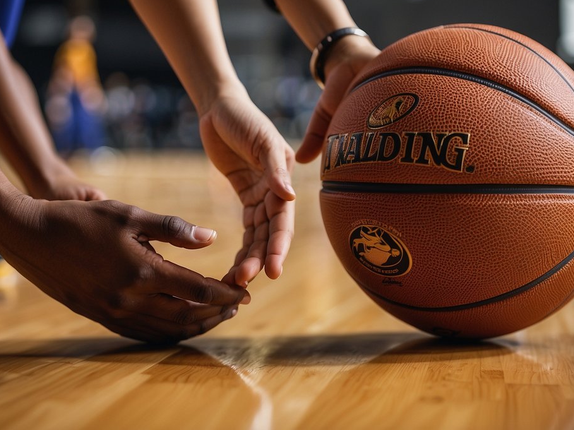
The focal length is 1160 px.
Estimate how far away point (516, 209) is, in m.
0.977
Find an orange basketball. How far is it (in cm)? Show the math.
Pixel: (469, 181)
Endpoints: (454, 27), (484, 335)
Apparent span = √((484 - 454)² + (335 - 27)²) = 309 px
Real span ≈ 26.7 cm
Distance from the camera = focal length · real span / apparent span = 1160 · 26.7 / 309 = 100.2 cm
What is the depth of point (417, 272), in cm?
99.6
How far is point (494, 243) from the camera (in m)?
0.978
